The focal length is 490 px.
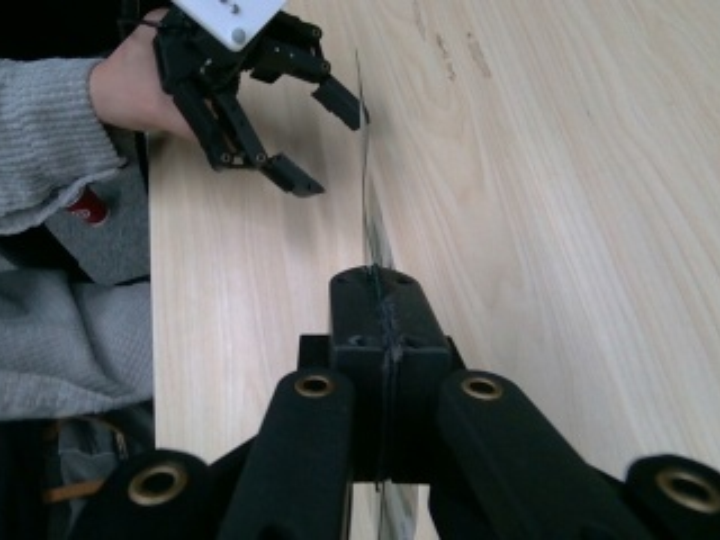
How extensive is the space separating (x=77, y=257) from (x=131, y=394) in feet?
2.926

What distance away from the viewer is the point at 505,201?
13.66 inches

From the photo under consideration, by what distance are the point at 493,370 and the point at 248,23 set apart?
241mm

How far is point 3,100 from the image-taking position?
1.049ft

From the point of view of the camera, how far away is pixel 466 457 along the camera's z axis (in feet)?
0.207

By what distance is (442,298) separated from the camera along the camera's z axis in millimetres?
328

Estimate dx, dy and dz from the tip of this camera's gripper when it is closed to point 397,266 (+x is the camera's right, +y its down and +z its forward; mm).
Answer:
(25, -9, 229)

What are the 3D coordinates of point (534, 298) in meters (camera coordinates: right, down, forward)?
(0.110, 0.018, 0.320)

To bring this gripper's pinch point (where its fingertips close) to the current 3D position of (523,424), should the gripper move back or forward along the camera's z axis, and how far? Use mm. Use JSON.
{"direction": "back", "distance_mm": 48}

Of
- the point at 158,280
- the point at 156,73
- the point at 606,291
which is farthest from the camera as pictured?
the point at 158,280

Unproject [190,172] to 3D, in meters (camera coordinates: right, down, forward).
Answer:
(-0.142, -0.082, 0.397)

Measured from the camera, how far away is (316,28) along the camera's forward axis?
0.318m

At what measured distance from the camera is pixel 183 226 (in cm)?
37.8

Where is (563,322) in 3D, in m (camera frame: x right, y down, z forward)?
(0.125, 0.033, 0.312)

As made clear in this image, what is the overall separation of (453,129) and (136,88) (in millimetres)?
226

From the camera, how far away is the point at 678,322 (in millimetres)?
304

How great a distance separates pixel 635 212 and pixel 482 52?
0.566 ft

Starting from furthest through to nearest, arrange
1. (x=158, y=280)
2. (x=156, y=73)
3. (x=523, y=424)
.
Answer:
1. (x=158, y=280)
2. (x=156, y=73)
3. (x=523, y=424)

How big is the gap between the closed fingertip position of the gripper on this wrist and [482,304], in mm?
225

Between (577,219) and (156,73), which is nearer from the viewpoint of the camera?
(156,73)

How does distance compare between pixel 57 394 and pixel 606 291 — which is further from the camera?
pixel 57 394

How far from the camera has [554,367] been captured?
30.3 centimetres

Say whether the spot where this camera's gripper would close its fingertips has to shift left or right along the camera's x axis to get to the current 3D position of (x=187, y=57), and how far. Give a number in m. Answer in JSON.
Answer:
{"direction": "left", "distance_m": 0.100}

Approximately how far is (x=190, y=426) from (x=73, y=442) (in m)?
0.146

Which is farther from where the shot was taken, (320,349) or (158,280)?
(158,280)

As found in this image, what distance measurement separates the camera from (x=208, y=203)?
1.255 feet

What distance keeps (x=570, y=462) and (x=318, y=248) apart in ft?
0.996
